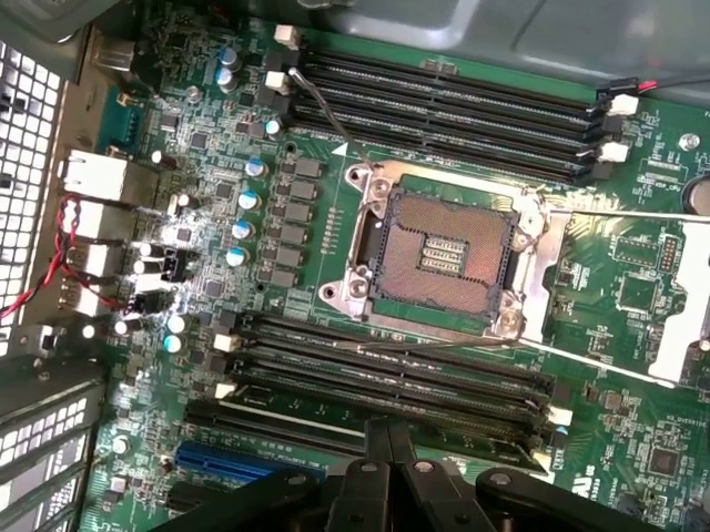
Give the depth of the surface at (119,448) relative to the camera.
It's roughly 20.6 cm from the lens.

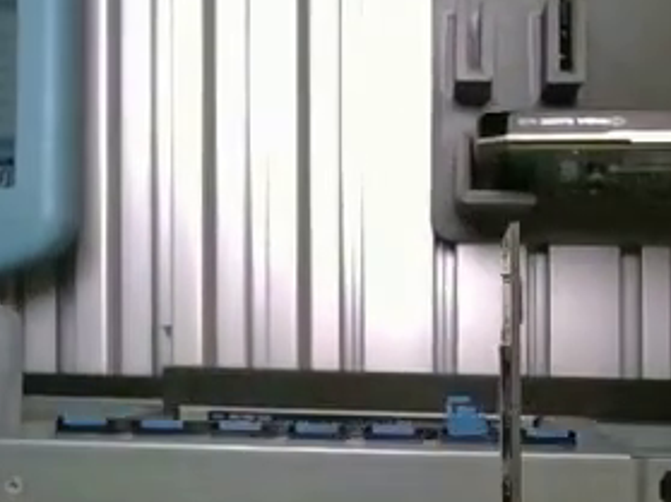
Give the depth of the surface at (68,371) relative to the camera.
It's roughly 40.6 cm from the lens.

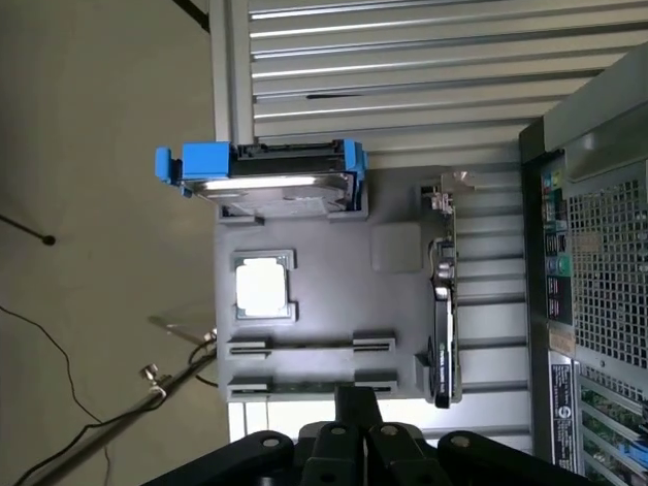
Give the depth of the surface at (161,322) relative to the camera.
It's roughly 124.5 cm from the lens.

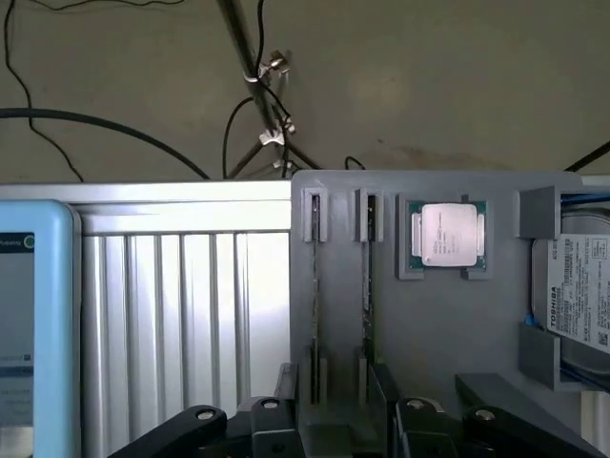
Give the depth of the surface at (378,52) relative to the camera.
It's roughly 112.7 cm from the lens.

